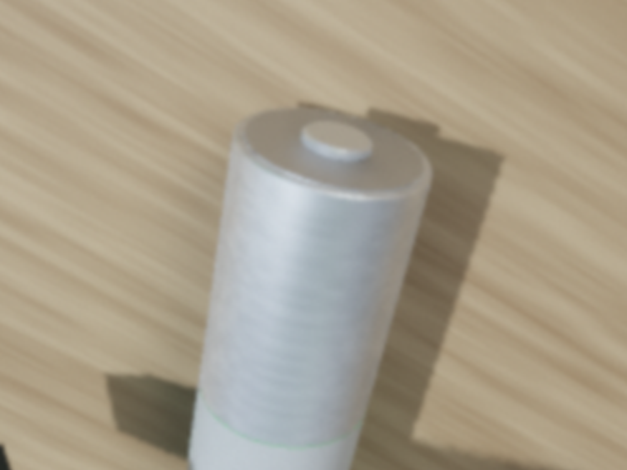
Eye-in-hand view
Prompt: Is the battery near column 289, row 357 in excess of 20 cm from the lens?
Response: No.

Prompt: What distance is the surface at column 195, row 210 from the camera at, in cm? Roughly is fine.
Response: Close to 11 cm.

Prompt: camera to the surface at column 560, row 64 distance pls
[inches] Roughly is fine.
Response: Estimated at 4 in.

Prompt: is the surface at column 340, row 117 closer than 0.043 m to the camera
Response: No.

